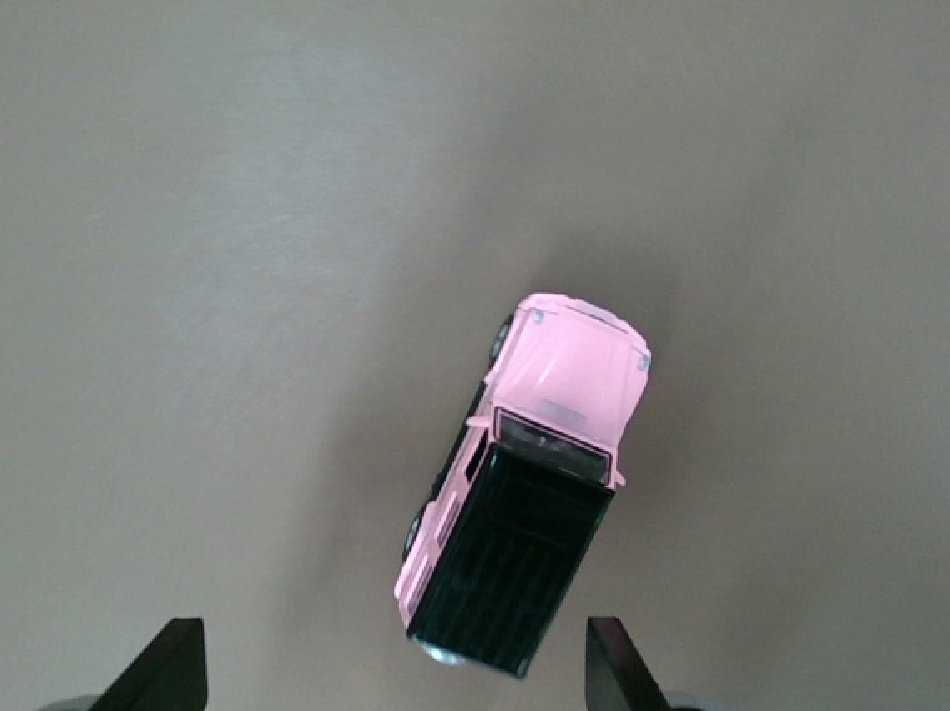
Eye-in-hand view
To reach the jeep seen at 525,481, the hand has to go right.
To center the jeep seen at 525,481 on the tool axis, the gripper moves 37 mm to the right and 30 mm up.
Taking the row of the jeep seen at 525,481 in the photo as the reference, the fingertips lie below it.
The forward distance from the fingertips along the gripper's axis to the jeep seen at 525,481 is 38 mm.
